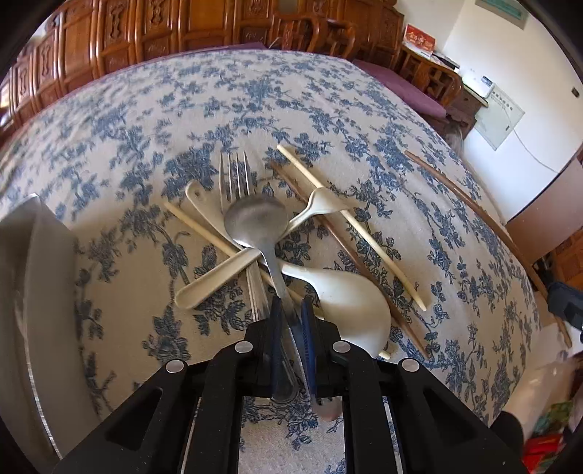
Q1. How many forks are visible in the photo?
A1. There is one fork visible.

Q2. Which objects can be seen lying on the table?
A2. A fork, a metal spoon, white spoons, thin wooden sticks and a pale grey container can be seen on the table.

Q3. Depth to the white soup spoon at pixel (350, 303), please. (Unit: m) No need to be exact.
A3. 0.12

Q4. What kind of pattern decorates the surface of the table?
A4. A blue and white floral pattern

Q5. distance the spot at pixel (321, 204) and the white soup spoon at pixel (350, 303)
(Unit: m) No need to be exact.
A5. 0.07

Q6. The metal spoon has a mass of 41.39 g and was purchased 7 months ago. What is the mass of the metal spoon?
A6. The mass of the metal spoon is 41.39 g.

